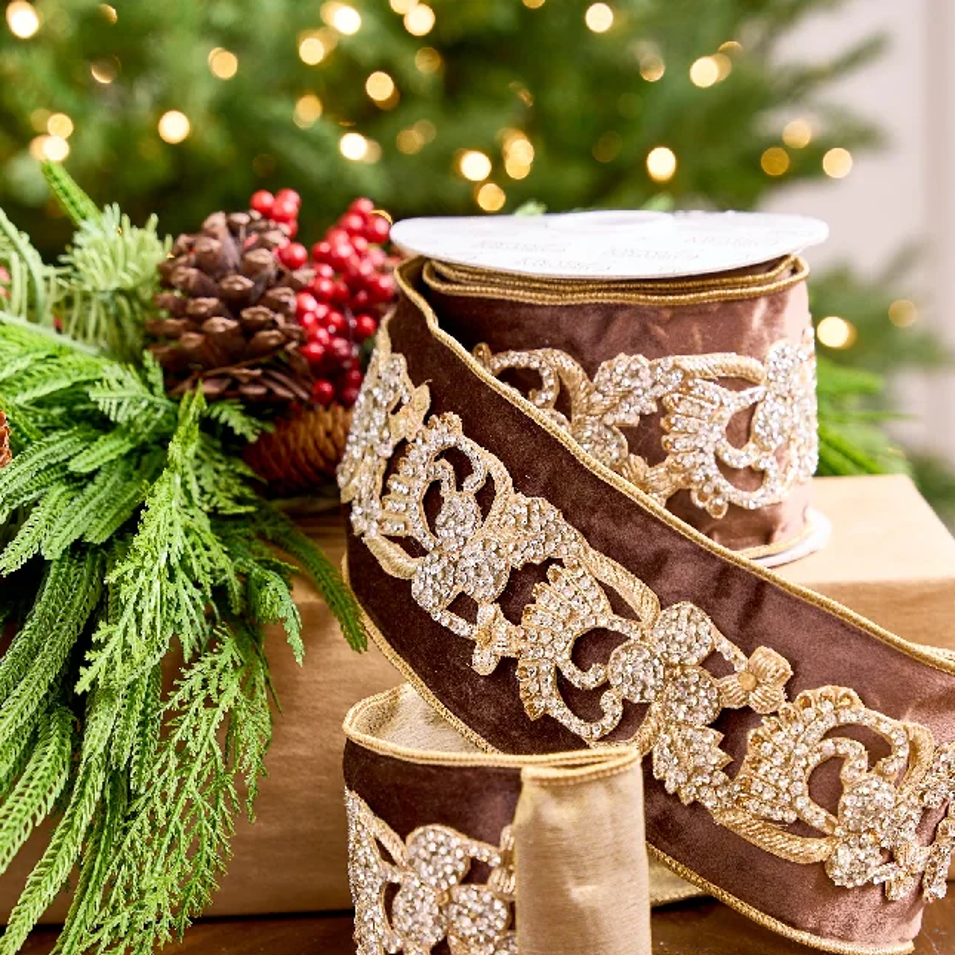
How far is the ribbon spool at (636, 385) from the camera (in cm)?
131.0
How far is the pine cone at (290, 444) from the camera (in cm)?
140.0
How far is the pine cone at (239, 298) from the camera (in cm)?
139.2
